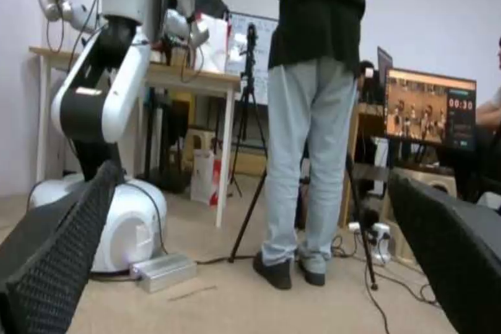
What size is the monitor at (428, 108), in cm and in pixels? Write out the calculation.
Physical size ≈ 56.1 cm
Edges: (384, 102), (474, 115)
Size in pixels = √((474 − 384)² + (115 − 102)²) = 91 px
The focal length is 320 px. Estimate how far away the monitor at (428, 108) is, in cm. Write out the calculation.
Depth = focal length × physical size ÷ size in pixels = 320 × 56.1 ÷ 91 = 197.3 cm
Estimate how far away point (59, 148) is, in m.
2.368
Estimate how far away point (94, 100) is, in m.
1.108
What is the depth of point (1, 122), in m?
1.777
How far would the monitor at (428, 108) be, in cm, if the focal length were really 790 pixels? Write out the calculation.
Depth = focal length × physical size ÷ size in pixels = 790 × 56.1 ÷ 91 = 487.0 cm
